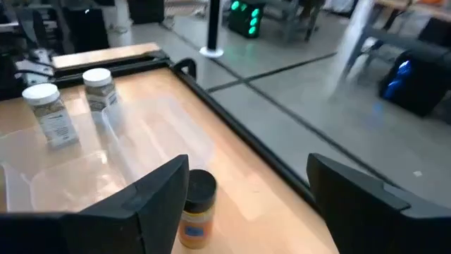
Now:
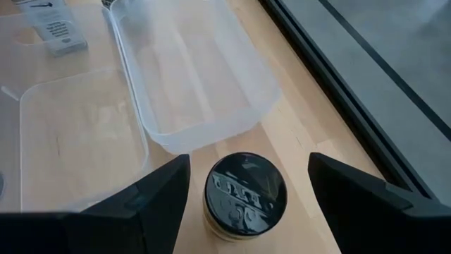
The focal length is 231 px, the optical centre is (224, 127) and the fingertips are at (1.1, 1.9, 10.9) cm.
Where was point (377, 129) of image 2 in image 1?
[283, 163]
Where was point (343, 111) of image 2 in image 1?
[261, 156]
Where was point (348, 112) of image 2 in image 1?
[264, 156]
